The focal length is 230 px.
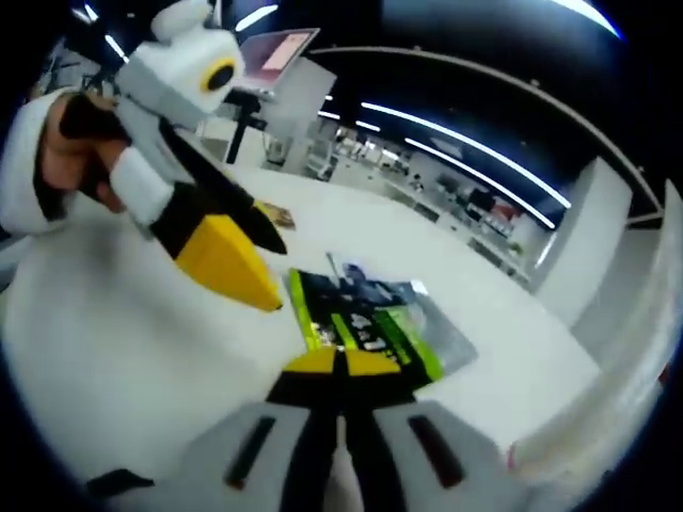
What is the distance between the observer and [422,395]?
12.4 cm

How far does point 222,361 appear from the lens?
9.6cm

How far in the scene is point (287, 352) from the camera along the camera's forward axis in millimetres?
121

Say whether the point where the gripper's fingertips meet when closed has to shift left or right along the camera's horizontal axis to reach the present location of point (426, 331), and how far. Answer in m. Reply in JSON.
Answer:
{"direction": "right", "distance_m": 0.071}

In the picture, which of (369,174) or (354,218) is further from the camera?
(369,174)

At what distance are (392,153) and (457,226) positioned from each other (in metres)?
3.562

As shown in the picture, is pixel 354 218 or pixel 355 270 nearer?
pixel 355 270

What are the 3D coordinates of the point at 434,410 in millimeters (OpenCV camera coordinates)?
(31, 52, 56)

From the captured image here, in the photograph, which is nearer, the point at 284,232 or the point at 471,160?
the point at 284,232

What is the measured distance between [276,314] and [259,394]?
2.42 inches

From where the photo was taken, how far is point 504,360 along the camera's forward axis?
0.655 ft

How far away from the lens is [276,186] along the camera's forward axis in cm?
41.1

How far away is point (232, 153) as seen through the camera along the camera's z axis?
2.120ft

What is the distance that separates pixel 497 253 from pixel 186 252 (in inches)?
105.88

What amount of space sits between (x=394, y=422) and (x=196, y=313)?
121 millimetres

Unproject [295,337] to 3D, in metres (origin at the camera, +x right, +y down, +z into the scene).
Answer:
(-0.029, 0.054, 0.134)

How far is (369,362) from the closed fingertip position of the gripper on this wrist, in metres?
0.030

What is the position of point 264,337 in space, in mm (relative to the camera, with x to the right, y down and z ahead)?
(-46, 51, 123)

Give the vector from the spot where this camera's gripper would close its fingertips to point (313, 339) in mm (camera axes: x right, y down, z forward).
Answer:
(-29, 1, 8)

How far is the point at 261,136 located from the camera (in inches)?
67.06

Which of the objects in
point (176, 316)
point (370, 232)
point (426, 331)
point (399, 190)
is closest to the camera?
point (176, 316)

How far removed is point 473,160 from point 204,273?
5411 mm

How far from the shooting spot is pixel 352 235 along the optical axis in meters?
0.343

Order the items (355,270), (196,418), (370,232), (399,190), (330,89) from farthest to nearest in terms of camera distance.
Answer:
(330,89) → (399,190) → (370,232) → (355,270) → (196,418)

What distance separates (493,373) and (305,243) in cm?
25.9

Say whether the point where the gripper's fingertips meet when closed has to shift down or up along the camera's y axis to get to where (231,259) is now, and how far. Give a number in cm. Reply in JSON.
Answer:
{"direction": "up", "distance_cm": 5.3}

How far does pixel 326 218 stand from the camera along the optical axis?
0.360m
